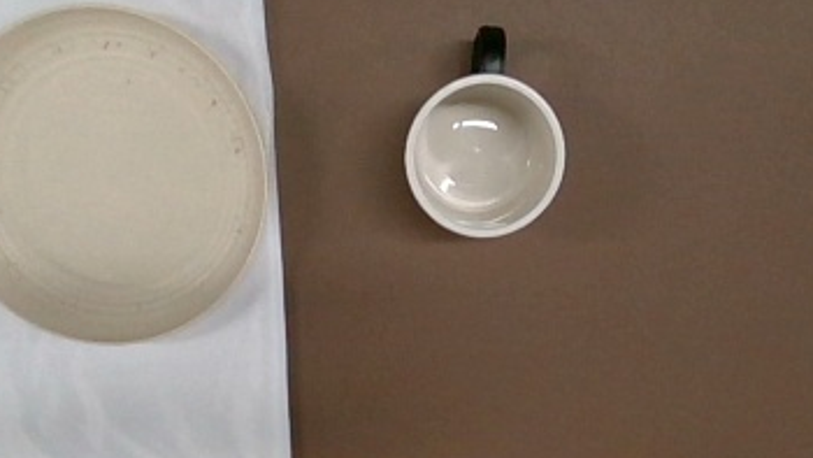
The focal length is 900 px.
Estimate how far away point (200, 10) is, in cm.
59.3
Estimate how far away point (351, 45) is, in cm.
60.1
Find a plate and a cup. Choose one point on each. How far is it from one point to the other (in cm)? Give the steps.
Plate: pixel (101, 145), depth ≈ 61.0 cm
Cup: pixel (486, 152), depth ≈ 60.5 cm
Difference in the image plane ≈ 26.1 cm
Depth difference = 61.0 - 60.5 = 0.5 cm
Straight-line distance = √(difference in the image plane² + depth difference²) = √(26.1² + 0.5²) = 26.1 cm
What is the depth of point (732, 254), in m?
0.622
